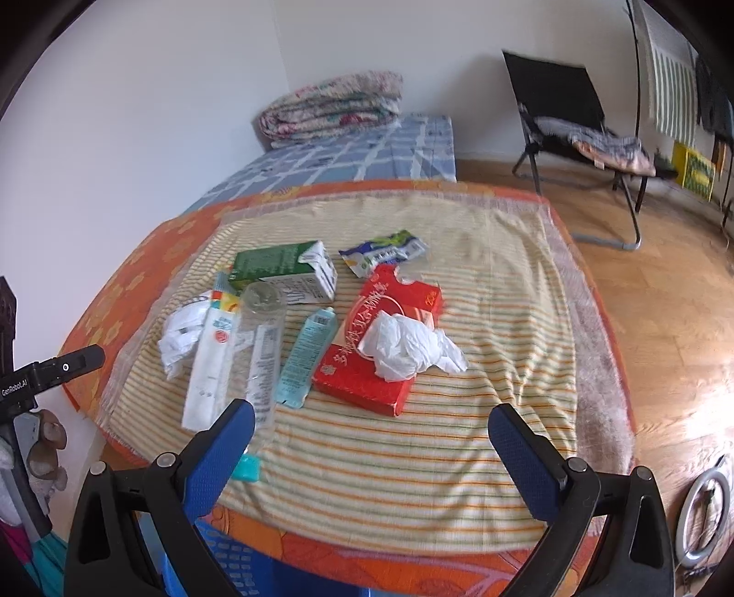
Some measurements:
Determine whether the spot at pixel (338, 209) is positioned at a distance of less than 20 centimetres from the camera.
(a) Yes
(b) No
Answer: b
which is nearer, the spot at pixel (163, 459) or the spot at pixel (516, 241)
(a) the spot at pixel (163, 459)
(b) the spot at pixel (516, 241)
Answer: a
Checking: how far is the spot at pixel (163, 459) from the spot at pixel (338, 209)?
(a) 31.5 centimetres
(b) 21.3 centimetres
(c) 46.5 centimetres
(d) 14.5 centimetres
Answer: c
